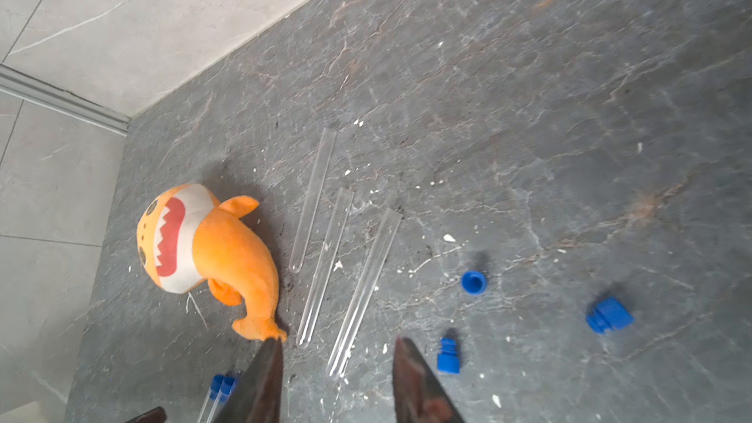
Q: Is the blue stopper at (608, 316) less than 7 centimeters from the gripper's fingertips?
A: No.
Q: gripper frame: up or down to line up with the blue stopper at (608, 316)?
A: down
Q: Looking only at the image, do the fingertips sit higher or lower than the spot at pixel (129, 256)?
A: Lower.
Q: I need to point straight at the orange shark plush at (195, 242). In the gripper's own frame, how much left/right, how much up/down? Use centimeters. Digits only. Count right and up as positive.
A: [-15.7, -12.5]
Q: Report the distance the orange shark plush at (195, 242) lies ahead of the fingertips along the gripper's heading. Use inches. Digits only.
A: 8.1
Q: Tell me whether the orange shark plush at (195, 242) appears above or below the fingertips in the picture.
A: Above.
